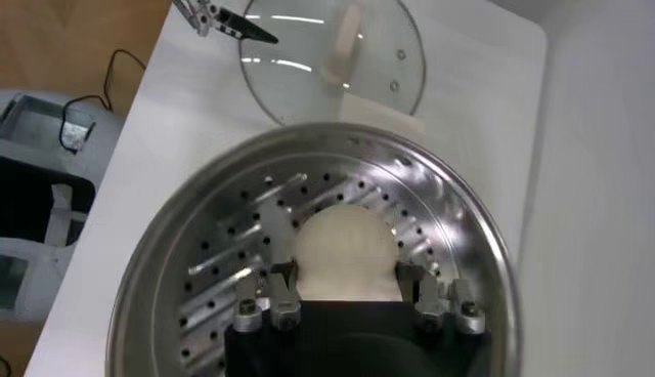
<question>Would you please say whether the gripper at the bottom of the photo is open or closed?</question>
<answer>The gripper is open, with its fingers on either side of a pale, rounded object.</answer>
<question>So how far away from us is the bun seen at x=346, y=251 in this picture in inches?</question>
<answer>approx. 9.0 in</answer>
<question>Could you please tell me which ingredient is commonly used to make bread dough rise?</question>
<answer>Yeast.</answer>
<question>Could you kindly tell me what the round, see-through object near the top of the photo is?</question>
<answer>It looks like a clear glass lid for a pot or pan.</answer>
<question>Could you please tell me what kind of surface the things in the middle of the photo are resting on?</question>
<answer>A white tabletop.</answer>
